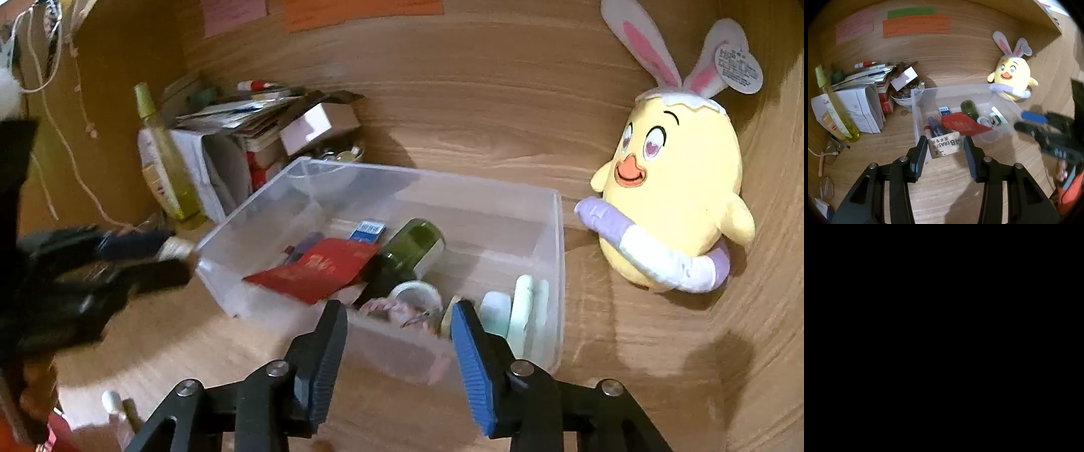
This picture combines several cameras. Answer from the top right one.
Does the desk at <946, 182> or the eraser at <945, 145> sit farther from the camera?
=> the desk
Between pixel <899, 94> and pixel <920, 71>, which is at greater depth?
=> pixel <920, 71>
Which of the two, pixel <902, 115> or pixel <971, 179>, is further from the camera?
=> pixel <902, 115>
How much distance separates the camera from pixel <903, 83>, in cm?
=> 26.7cm
So how far away from us is pixel <903, 149> in this picture, in cm?
=> 21.8cm
What is the distance between pixel <971, 179> and the eraser at <945, 145>, measured point to point, in cm?
=> 12.3cm
